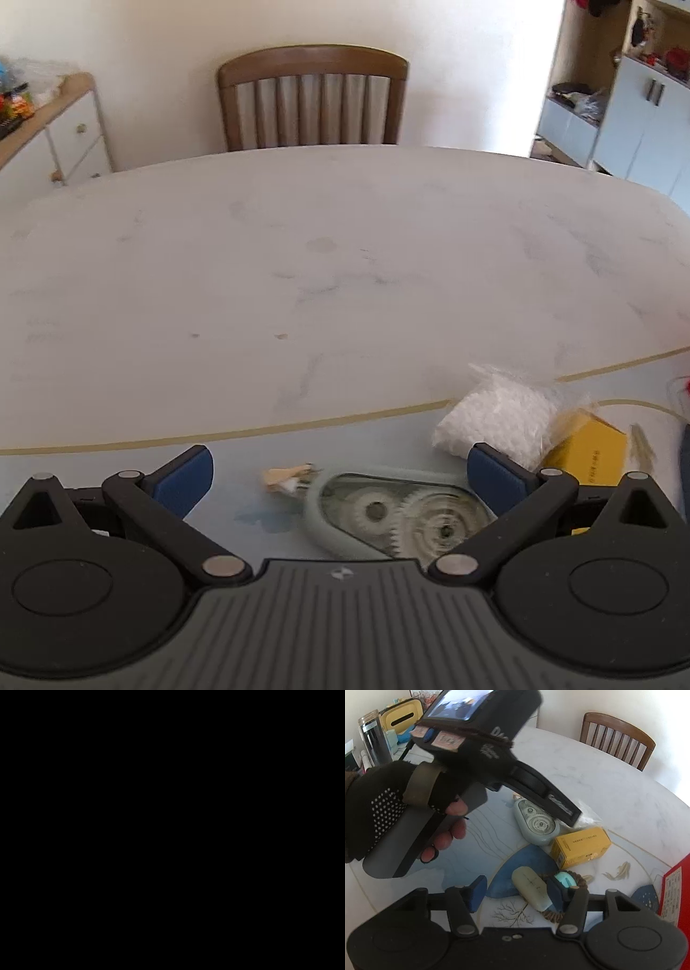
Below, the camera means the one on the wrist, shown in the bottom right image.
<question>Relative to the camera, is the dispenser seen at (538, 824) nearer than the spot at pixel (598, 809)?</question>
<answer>yes</answer>
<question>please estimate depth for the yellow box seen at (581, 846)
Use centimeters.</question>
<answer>~19.0 cm</answer>
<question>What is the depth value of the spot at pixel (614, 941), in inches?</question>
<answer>~1.7 in</answer>
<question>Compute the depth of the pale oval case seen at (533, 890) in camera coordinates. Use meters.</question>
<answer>~0.165 m</answer>
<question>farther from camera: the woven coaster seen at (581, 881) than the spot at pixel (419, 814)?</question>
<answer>yes</answer>
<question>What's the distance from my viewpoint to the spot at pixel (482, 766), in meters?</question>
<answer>~0.101 m</answer>
